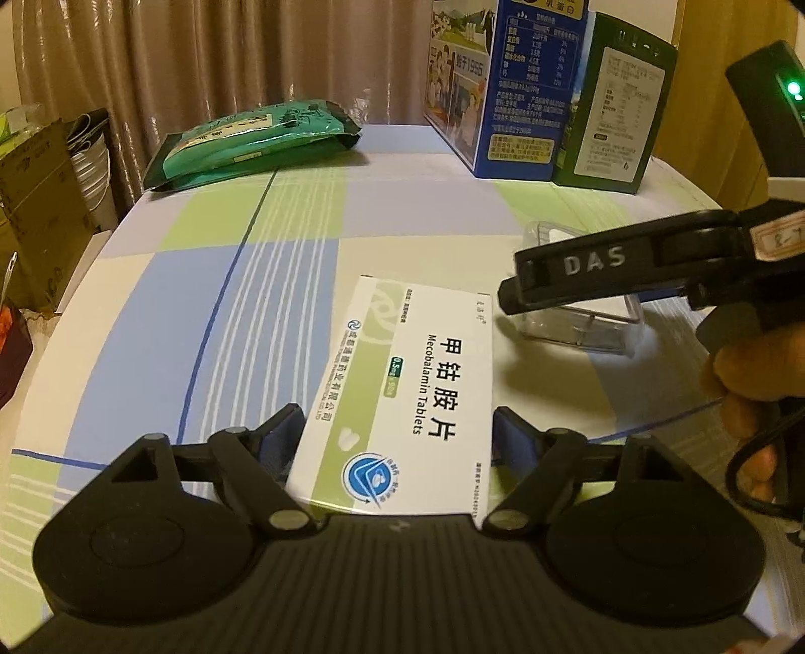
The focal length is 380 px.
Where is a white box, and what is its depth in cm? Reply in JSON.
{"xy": [398, 430], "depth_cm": 12.6}
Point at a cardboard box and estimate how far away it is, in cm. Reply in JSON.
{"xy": [501, 60], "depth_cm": 26.2}
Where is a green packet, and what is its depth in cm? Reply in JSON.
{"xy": [283, 135], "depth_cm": 31.4}
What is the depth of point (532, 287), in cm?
13.5
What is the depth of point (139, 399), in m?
0.158
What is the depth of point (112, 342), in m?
0.180
